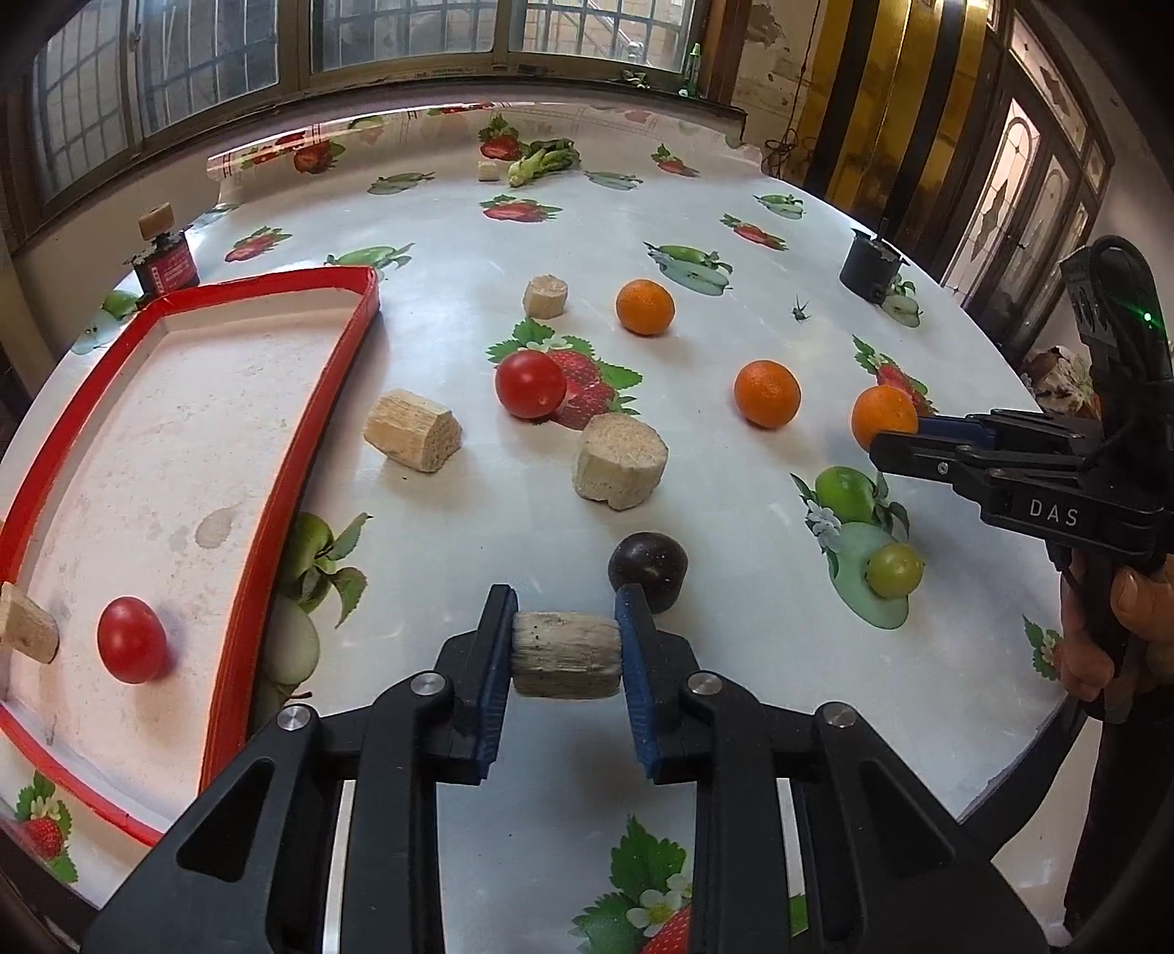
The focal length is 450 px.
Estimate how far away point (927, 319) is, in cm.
34.7
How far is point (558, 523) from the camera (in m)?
0.18
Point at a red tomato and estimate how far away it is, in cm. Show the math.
Position in the image: (532, 385)
Edge pixels: (504, 359), (555, 410)
Apparent size = sqrt((555 - 504)^2 + (410 - 359)^2) = 72 px
True size: about 3.2 cm
Depth = focal length * true size / apparent size = 450 * 3.2 / 72 = 20.0 cm
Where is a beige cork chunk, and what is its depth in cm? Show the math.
Position in the image: (417, 432)
Edge pixels: (398, 462), (429, 400)
Apparent size = sqrt((429 - 398)^2 + (462 - 400)^2) = 69 px
True size: about 2.7 cm
Depth = focal length * true size / apparent size = 450 * 2.7 / 69 = 17.6 cm
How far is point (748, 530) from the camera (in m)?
0.18
